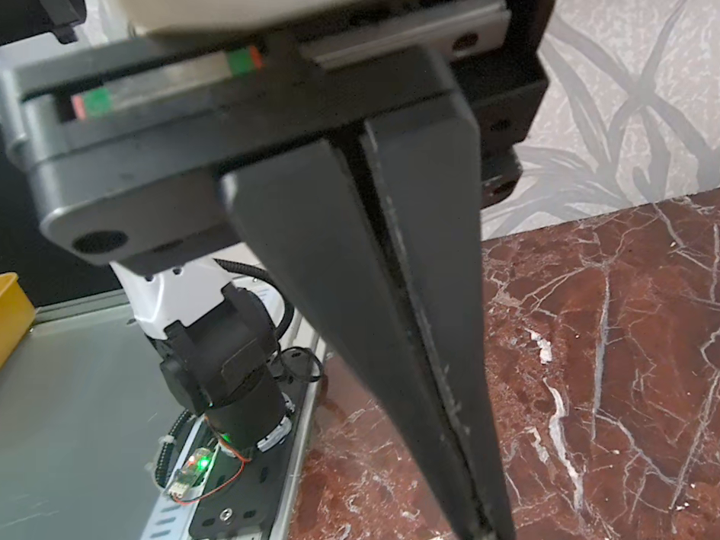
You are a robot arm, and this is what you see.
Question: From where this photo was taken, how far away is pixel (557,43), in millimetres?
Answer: approximately 606 mm

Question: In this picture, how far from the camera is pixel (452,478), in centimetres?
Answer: approximately 9.3 cm

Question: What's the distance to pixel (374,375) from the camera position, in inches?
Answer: approximately 3.6 in

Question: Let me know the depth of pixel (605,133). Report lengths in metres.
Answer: approximately 0.650 m

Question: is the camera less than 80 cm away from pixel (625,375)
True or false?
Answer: true

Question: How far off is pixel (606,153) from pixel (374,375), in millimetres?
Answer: approximately 687 mm

